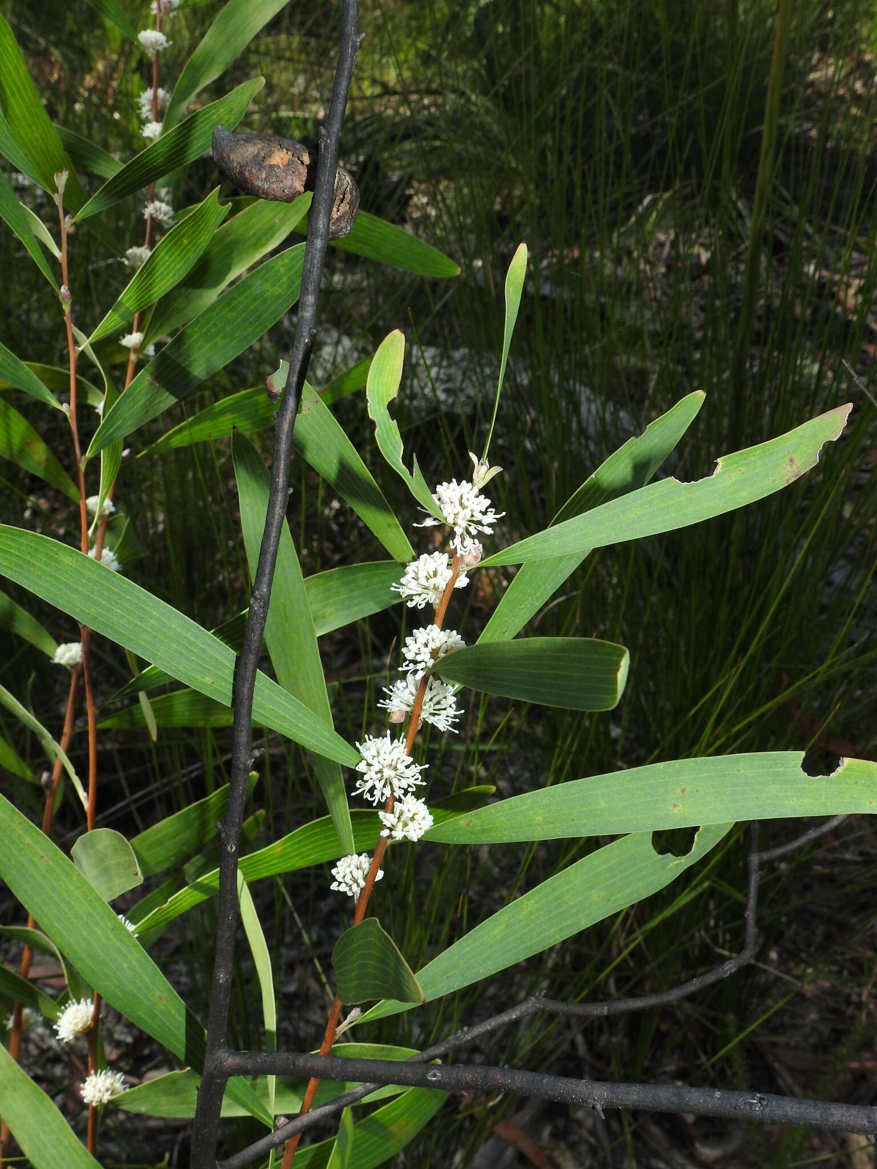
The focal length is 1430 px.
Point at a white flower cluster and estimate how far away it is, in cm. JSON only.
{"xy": [467, 510], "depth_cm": 27.6}
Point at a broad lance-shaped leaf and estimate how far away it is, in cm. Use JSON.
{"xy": [288, 621], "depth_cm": 29.1}
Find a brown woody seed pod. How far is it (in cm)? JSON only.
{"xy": [282, 173], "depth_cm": 25.2}
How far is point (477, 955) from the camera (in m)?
0.30
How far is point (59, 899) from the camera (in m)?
0.30
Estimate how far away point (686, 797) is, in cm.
26.6
